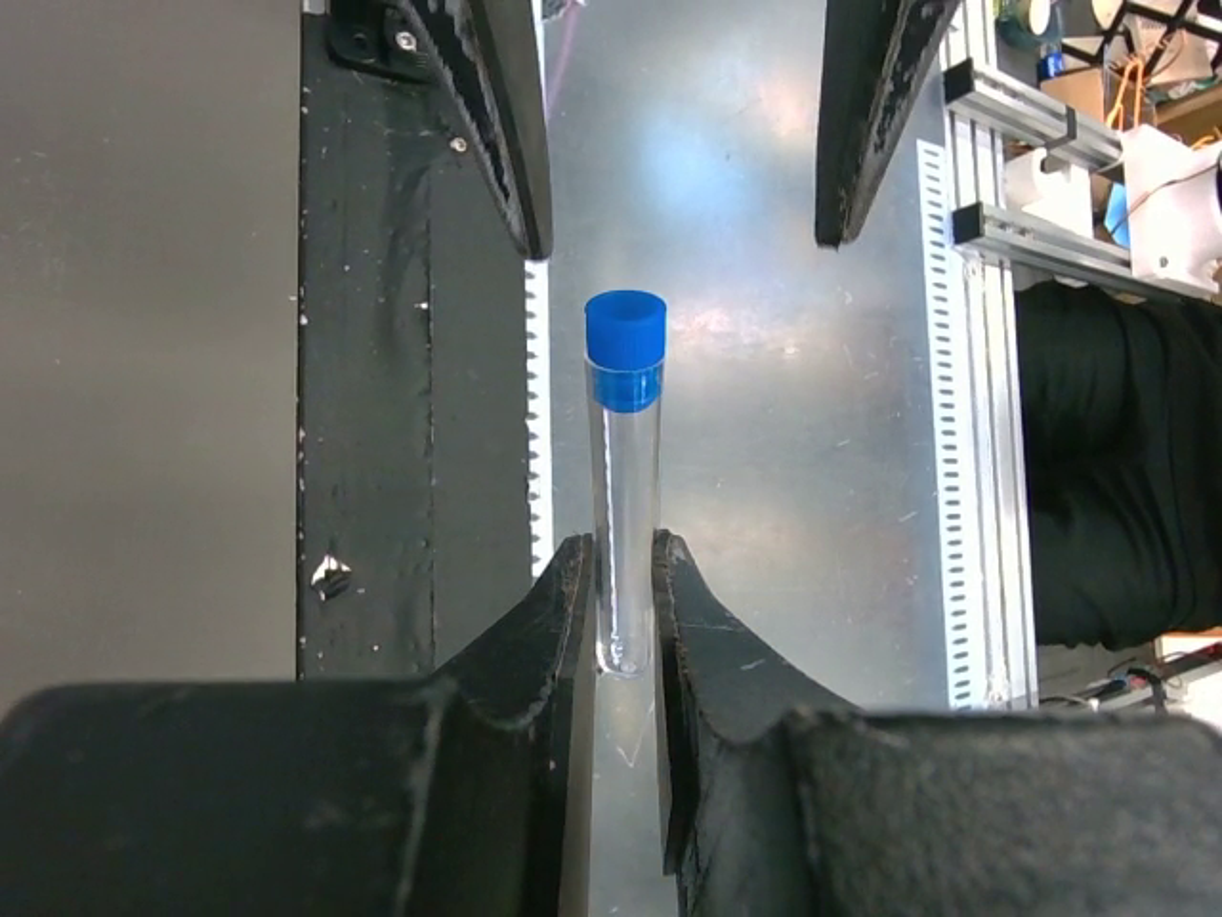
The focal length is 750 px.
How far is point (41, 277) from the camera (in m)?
0.29
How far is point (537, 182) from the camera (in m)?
0.12
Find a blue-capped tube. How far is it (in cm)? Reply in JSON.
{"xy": [625, 319], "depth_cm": 11.2}
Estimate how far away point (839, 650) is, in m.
0.52
